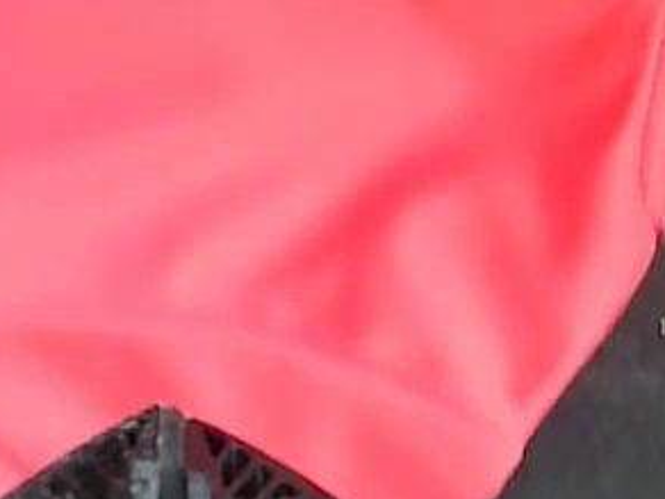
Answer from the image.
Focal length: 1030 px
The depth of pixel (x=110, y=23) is 0.22 m.
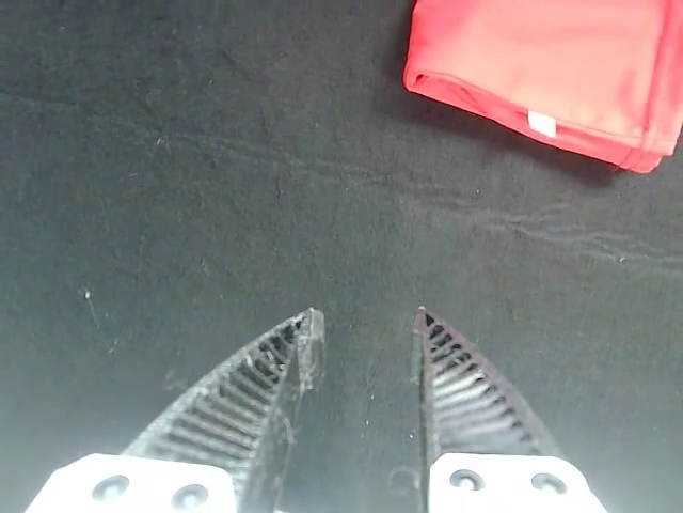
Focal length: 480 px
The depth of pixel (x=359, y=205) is 0.29 m.
